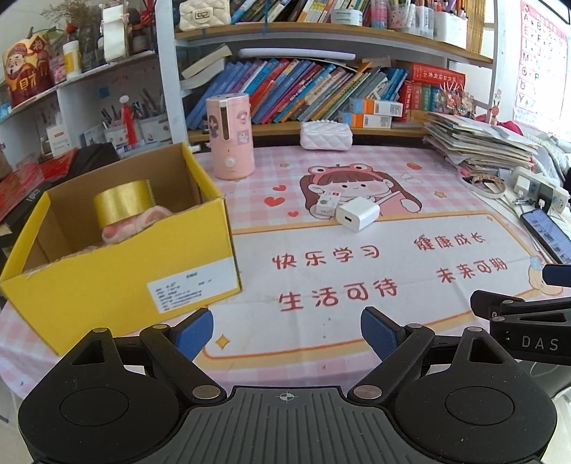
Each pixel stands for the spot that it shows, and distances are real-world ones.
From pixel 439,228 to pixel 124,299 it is 43.3 centimetres.
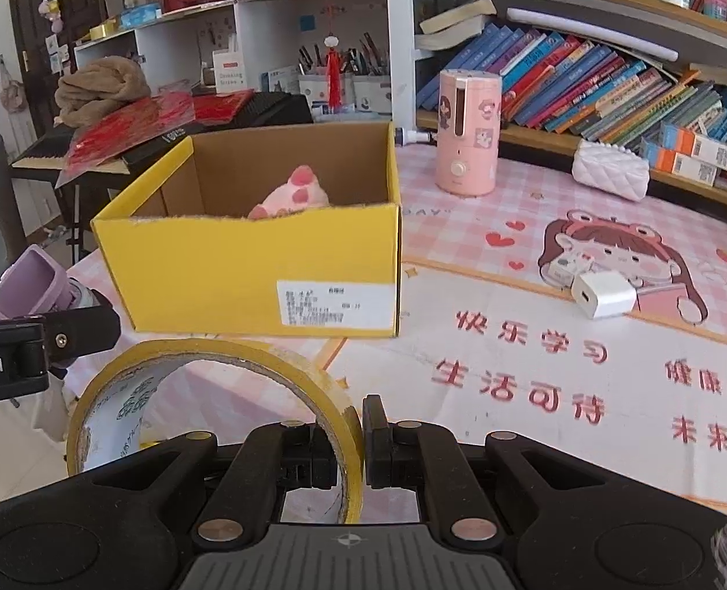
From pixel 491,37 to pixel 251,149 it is 50.8 centimetres.
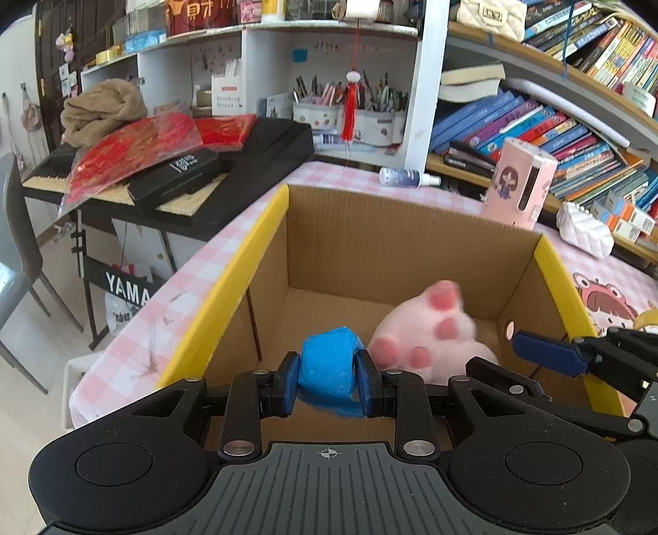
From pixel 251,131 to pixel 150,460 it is 63.3 centimetres.
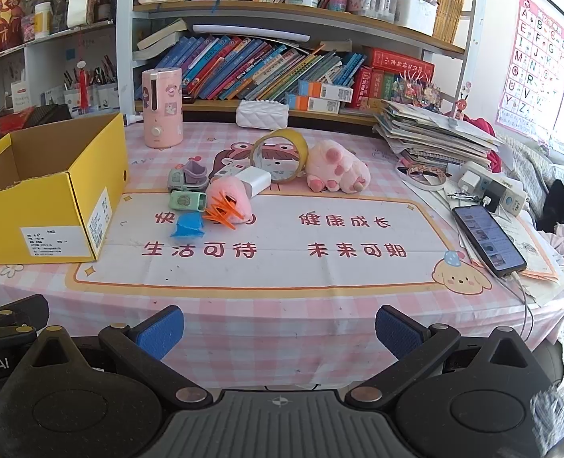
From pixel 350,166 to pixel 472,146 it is 36.6 centimetres.
